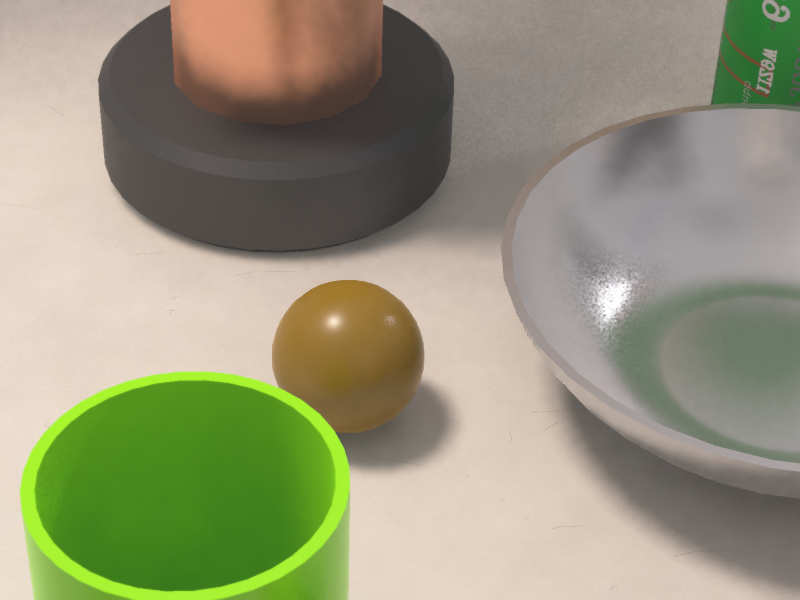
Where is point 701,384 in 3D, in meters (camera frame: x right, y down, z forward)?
(0.088, 0.025, 0.550)

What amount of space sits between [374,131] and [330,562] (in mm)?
231

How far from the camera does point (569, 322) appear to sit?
55.2cm

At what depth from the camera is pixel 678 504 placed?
51.7cm

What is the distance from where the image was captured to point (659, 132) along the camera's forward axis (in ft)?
1.94

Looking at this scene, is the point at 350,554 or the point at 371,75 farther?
the point at 371,75

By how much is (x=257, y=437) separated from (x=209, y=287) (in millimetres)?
166

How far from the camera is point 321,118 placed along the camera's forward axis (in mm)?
597

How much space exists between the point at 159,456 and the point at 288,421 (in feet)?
0.11

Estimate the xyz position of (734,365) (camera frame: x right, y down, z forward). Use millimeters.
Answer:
(99, 19, 557)

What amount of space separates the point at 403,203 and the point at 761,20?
12.9 centimetres

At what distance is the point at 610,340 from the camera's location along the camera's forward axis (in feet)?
1.84

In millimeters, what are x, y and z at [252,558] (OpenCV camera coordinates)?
(-35, 62, 451)

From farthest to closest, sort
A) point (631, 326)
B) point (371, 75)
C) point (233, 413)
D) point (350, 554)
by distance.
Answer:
point (371, 75), point (631, 326), point (350, 554), point (233, 413)

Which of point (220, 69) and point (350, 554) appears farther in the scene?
point (220, 69)

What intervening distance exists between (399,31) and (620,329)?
0.14m

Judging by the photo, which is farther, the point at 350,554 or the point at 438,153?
the point at 438,153

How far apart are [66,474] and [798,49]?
11.80 inches

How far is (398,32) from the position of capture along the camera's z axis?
0.64 metres

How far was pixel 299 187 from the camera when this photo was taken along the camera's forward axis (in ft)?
1.90

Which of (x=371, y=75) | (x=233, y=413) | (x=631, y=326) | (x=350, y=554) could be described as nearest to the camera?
(x=233, y=413)

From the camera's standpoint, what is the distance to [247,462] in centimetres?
43.2

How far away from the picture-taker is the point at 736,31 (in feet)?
2.04
